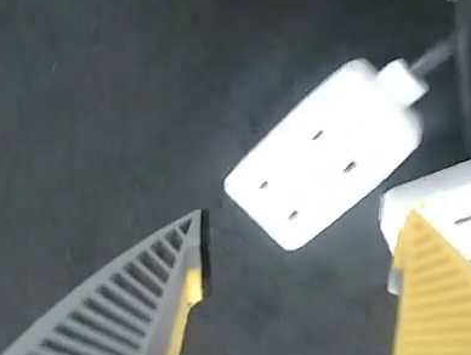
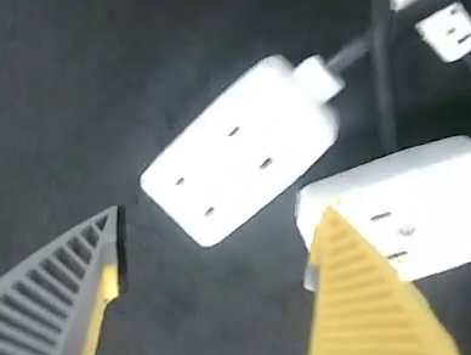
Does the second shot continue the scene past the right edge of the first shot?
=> yes
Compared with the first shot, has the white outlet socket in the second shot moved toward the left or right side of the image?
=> left
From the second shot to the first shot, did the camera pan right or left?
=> left
